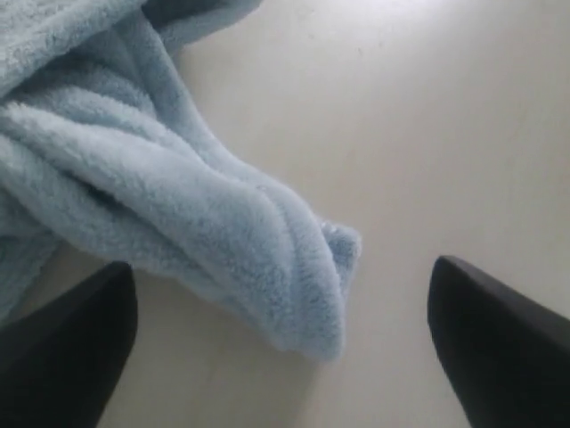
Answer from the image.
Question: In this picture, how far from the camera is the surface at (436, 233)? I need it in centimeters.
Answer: Its depth is about 24.5 centimeters.

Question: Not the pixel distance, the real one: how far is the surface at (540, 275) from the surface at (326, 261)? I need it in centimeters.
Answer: roughly 15.4 centimeters

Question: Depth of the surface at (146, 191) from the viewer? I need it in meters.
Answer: The depth is 0.149 meters.

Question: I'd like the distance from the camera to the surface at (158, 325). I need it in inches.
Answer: It's about 7.4 inches away.

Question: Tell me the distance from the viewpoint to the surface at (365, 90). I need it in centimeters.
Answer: The surface at (365, 90) sits about 27.9 centimeters away.

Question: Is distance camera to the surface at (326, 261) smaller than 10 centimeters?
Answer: no

